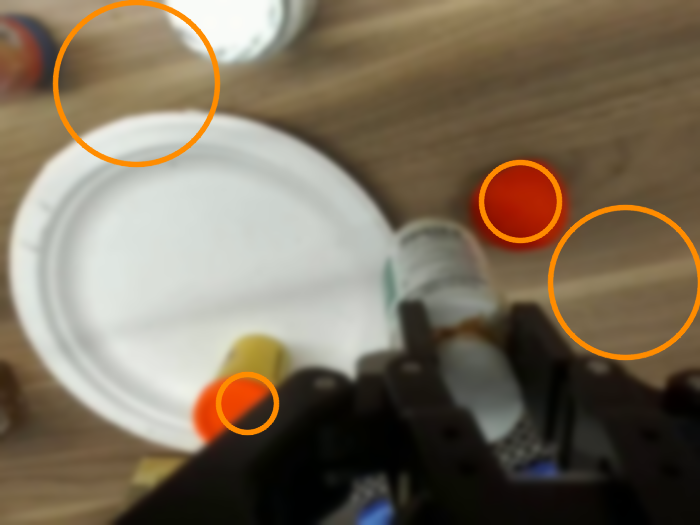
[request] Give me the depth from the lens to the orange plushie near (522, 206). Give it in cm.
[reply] 27.7
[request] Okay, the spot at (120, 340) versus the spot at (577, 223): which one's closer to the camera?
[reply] spot at (577, 223)
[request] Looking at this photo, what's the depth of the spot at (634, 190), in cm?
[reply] 30.3
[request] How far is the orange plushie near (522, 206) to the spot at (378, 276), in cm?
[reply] 8.3
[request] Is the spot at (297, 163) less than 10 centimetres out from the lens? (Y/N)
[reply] N
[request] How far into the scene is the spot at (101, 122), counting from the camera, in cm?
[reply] 30.3
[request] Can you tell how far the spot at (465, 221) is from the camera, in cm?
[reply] 31.7
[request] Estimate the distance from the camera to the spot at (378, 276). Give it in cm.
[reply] 31.6
